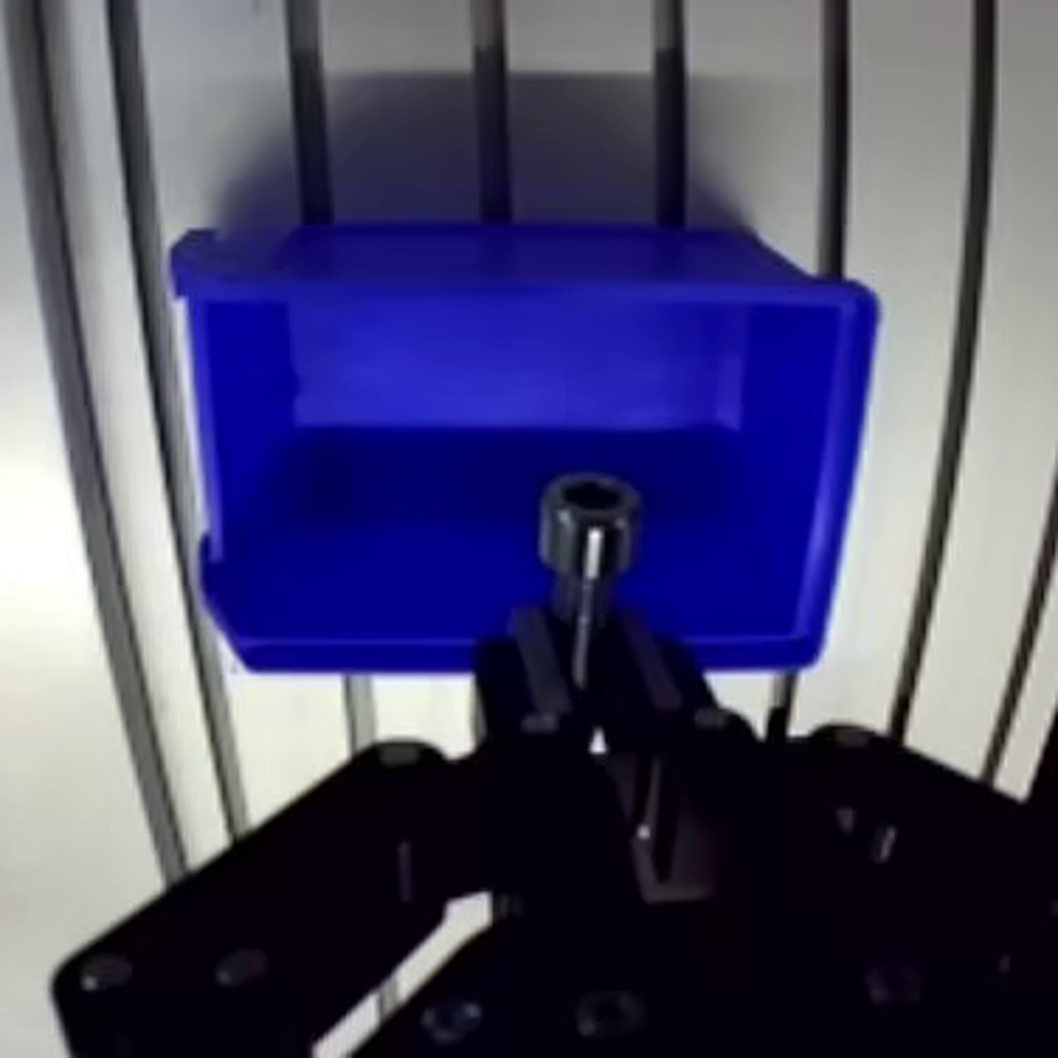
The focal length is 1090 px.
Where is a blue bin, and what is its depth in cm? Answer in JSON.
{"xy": [823, 423], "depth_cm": 24.8}
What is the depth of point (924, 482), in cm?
32.4
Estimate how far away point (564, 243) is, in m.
0.269
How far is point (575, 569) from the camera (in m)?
0.162
